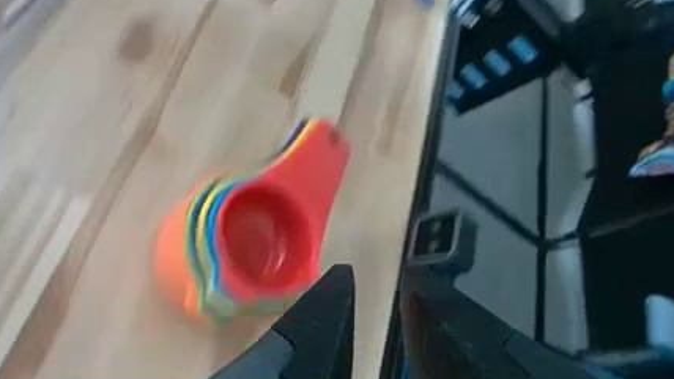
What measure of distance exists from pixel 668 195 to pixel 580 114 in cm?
85.5

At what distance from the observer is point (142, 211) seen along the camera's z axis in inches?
11.63

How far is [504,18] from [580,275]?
1824 millimetres

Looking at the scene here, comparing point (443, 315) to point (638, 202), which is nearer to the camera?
point (443, 315)

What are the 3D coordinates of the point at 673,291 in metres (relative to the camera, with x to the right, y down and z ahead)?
(1.267, 0.386, 1.895)

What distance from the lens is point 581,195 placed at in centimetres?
255.0

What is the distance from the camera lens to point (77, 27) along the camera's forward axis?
304 mm

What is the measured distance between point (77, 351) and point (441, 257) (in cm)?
25.1

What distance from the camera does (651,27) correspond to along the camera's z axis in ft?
2.182

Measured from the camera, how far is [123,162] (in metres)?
0.296

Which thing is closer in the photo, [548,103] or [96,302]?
[96,302]

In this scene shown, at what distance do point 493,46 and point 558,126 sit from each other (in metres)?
2.102

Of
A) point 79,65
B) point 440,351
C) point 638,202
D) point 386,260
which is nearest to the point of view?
point 440,351

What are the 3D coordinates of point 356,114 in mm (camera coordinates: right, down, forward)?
(17, -64, 437)

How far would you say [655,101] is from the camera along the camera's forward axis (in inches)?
96.28

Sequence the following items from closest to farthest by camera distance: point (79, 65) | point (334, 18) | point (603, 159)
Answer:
1. point (79, 65)
2. point (334, 18)
3. point (603, 159)

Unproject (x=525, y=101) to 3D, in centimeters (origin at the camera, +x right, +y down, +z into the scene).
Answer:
(90.7, -42.5, 246.3)

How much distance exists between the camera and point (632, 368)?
0.983 meters

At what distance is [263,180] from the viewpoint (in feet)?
0.889

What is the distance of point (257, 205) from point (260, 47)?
16.4 cm

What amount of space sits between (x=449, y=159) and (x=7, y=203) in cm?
176.7

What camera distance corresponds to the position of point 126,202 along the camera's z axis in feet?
0.954
